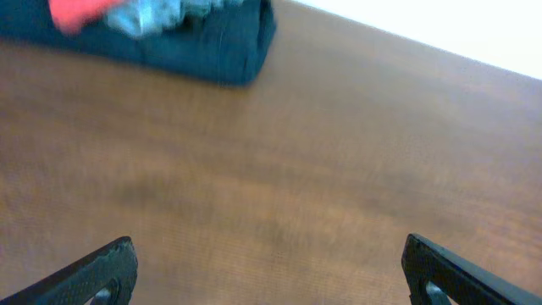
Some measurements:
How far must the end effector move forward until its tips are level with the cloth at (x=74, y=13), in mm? about 171 millimetres
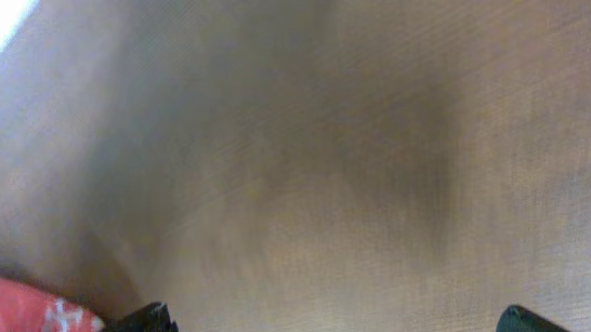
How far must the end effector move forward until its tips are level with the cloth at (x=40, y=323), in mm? about 133 millimetres
